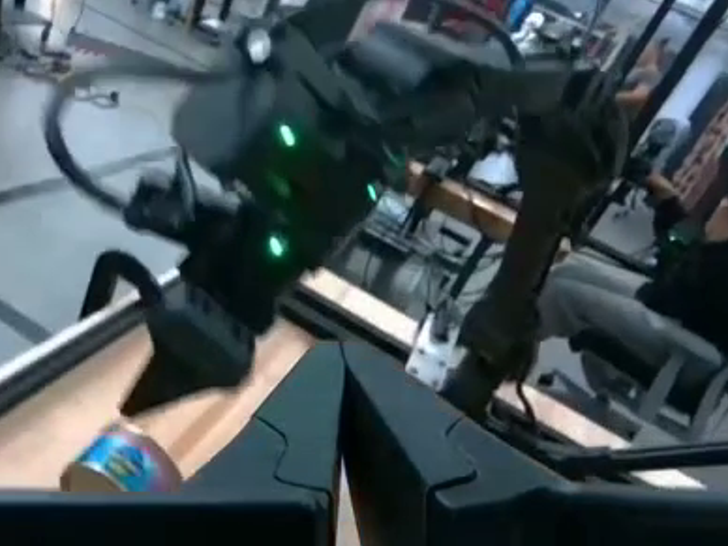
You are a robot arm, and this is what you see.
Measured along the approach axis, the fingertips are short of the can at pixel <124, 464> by 24.1 cm.
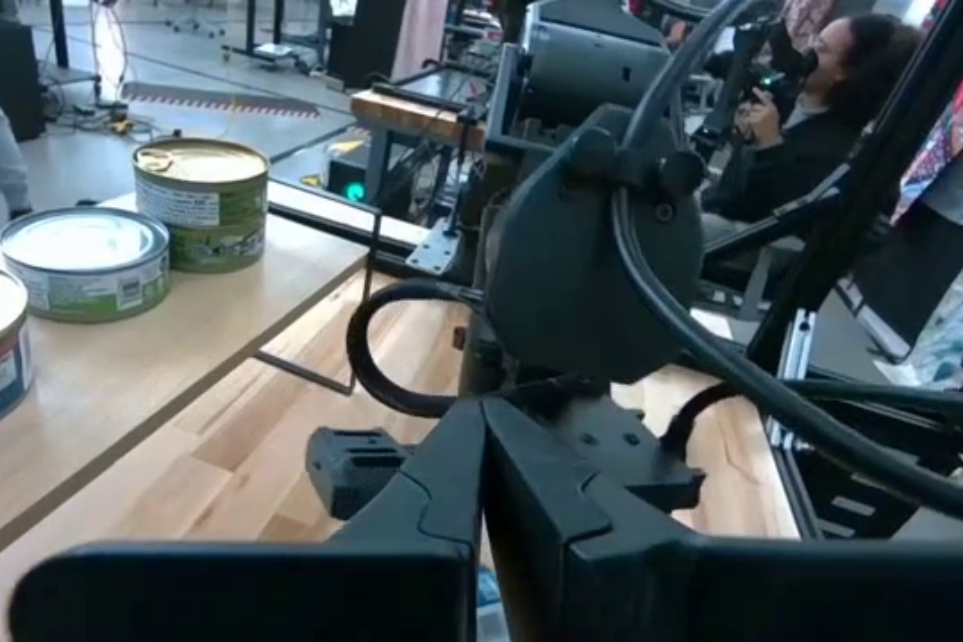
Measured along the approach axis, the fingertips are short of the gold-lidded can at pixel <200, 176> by 27.8 cm.
